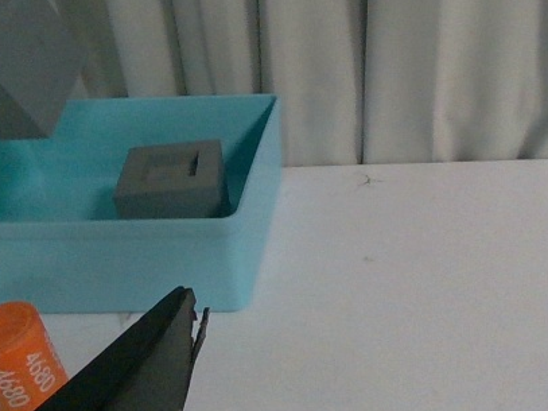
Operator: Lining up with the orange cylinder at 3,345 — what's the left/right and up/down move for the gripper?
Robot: Left by 224 millimeters and down by 192 millimeters.
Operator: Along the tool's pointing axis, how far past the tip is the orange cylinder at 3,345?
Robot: ~157 millimeters.
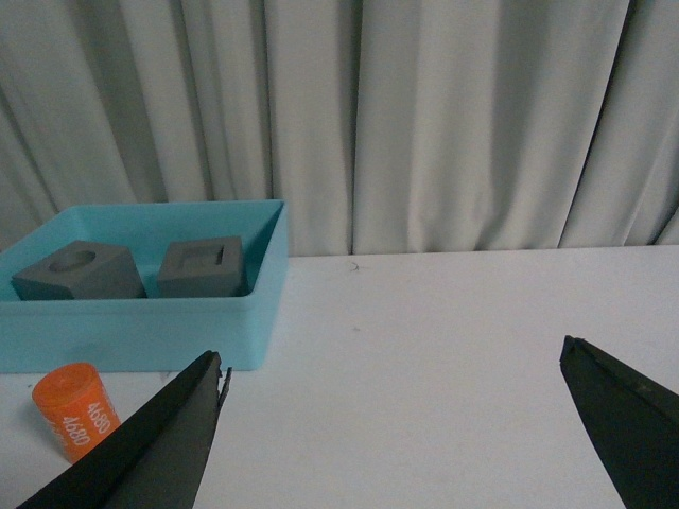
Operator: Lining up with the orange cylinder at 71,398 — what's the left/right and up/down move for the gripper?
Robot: Left by 222 millimeters and down by 193 millimeters.
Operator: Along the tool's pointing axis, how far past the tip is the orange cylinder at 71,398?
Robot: ~157 millimeters.
